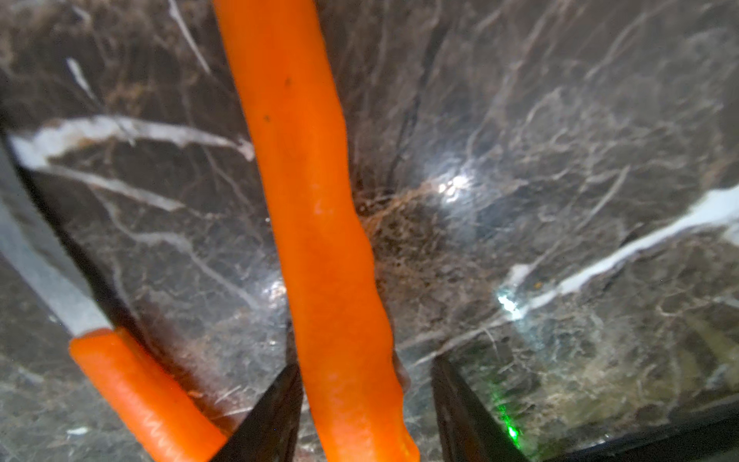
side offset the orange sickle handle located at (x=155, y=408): left by 2.8 inches
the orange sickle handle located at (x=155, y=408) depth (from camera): 3.3 inches
